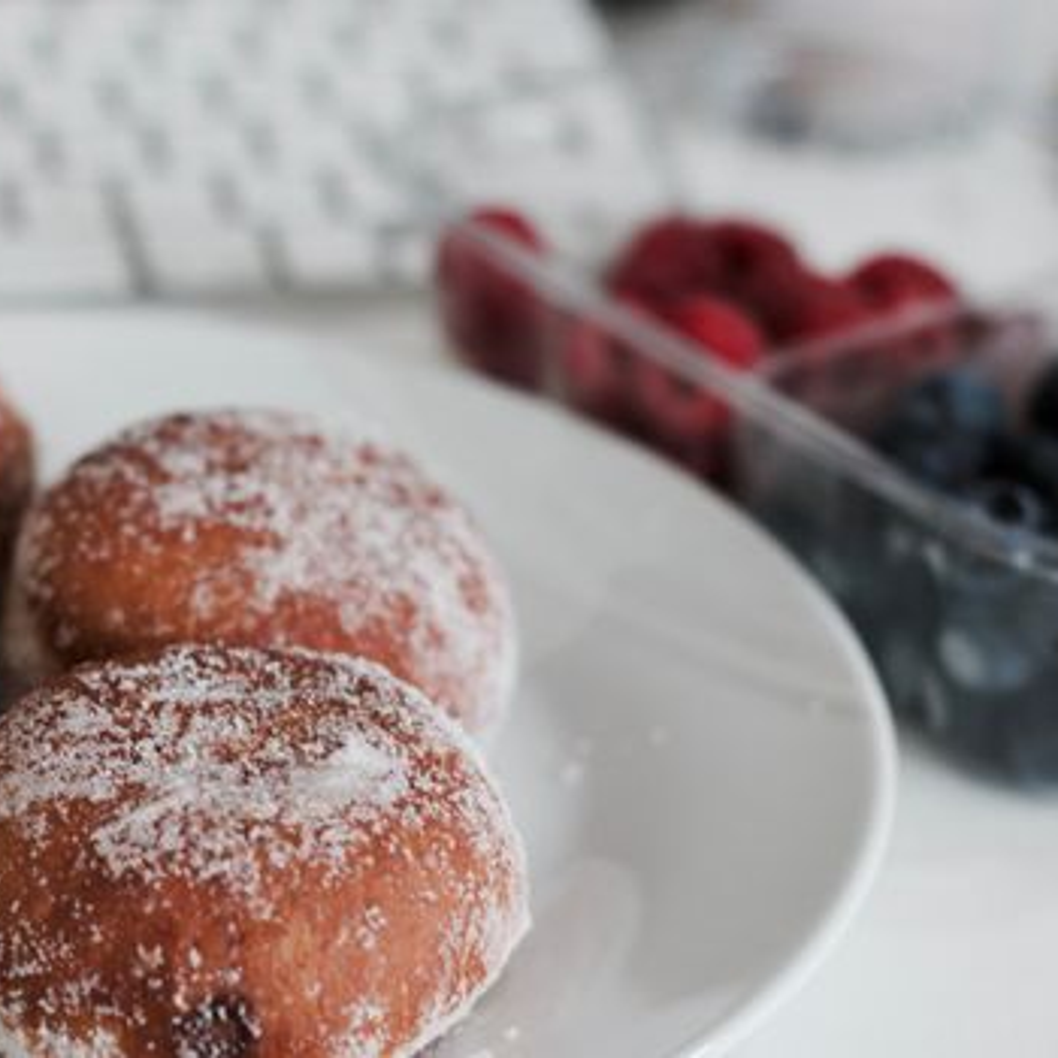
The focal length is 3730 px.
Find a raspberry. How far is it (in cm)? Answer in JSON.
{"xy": [690, 403], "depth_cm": 54.9}
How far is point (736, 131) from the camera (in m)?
0.702
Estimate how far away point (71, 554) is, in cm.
47.0
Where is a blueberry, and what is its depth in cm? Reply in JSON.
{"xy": [944, 427], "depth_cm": 52.9}
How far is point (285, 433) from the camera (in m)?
0.487
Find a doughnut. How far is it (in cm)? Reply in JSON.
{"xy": [264, 554], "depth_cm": 46.5}
